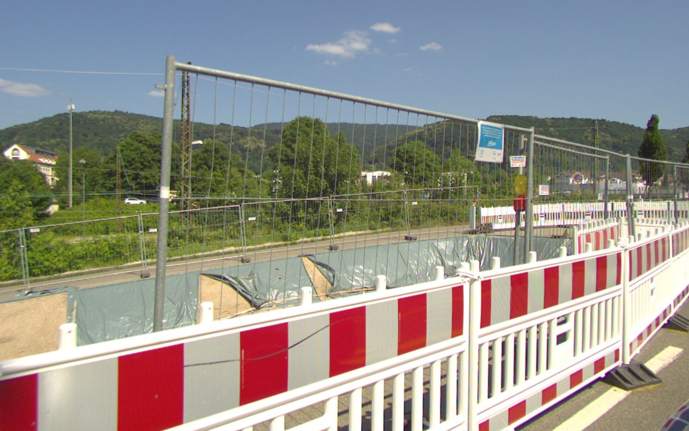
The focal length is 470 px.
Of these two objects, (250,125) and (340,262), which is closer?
(250,125)

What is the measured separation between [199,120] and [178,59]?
0.92ft

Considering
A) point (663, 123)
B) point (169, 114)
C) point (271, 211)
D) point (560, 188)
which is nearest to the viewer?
point (169, 114)

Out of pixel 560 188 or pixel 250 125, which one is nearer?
pixel 250 125

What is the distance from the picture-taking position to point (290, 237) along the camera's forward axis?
22.0 meters

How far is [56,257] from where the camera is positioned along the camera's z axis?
18.6 meters

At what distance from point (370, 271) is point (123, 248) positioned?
34.9 feet

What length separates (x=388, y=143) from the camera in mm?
3021

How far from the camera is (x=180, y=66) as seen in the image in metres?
2.04

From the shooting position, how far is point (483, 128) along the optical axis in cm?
368

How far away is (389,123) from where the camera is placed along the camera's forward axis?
3.00 m

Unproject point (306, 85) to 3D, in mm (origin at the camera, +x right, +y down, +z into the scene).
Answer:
(-208, -687, 2513)

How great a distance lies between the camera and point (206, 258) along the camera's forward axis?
60.6ft

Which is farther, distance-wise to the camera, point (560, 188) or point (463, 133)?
point (560, 188)

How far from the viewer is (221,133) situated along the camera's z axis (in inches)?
86.6

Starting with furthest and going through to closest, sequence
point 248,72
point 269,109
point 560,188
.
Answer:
point 560,188, point 269,109, point 248,72

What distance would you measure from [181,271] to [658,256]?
13520 millimetres

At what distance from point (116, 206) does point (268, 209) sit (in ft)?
205

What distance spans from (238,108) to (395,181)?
78.0 ft

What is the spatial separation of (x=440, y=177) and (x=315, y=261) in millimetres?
14480

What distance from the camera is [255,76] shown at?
2300 mm

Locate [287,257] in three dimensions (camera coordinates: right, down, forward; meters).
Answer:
(-2.01, 1.42, 16.36)

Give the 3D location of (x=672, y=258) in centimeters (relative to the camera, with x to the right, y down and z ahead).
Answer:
(354, 44, 534)
